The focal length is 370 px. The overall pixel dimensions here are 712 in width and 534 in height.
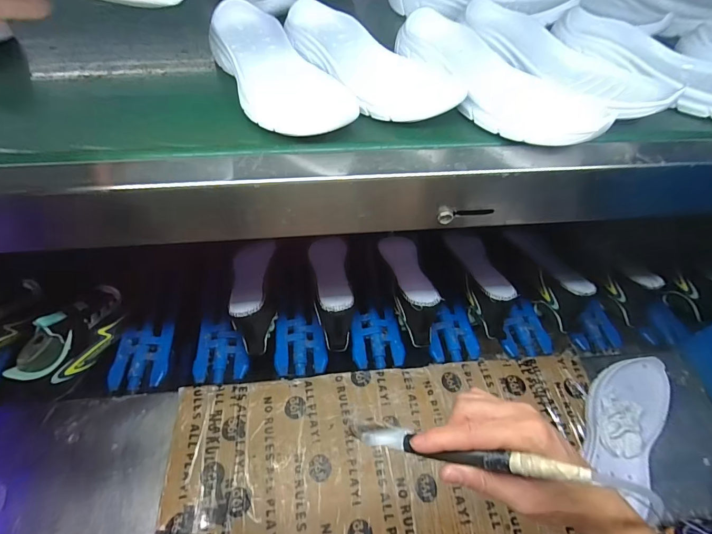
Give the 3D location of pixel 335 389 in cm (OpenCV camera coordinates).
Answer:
(-3.3, 19.6, 60.6)

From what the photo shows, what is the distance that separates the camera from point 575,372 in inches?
26.18

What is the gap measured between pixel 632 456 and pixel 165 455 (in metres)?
0.674

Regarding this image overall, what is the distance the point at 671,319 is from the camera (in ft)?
2.743

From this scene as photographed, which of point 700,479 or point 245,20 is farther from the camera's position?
point 700,479

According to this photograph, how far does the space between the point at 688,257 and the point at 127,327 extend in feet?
3.747

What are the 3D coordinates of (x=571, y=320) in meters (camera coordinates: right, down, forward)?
(0.408, 0.100, 0.728)

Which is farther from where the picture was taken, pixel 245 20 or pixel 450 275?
pixel 450 275

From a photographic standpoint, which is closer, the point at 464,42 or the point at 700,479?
the point at 464,42

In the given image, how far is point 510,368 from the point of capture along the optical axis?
0.659 meters

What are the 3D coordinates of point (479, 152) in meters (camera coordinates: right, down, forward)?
(0.120, -0.113, 0.369)

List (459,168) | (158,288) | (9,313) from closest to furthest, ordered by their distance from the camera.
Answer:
(459,168)
(9,313)
(158,288)

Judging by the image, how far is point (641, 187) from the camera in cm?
65.9

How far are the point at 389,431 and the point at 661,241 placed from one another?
0.860 m

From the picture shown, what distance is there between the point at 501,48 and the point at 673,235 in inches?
26.10

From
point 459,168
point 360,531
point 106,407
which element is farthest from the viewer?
point 106,407

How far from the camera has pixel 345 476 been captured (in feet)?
1.750

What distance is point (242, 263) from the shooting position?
28.50 inches

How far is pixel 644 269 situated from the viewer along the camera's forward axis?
74.1 centimetres

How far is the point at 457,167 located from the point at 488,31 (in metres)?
0.251

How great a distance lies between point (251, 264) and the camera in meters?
0.714

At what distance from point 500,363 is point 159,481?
560 mm

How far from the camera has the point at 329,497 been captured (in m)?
0.518
